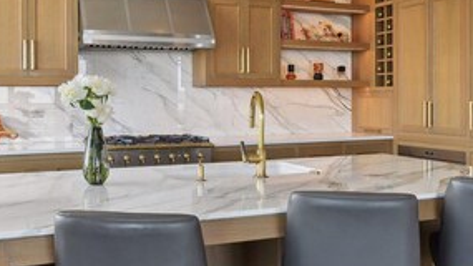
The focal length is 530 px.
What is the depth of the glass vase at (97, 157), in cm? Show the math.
Endpoints: (96, 123), (95, 185)
Actual size ≈ 25.6 cm
Apparent size = √((96 − 95)² + (185 − 123)²) = 62 px
Distance = focal length × actual size / apparent size = 530 × 25.6 / 62 = 218.8 cm
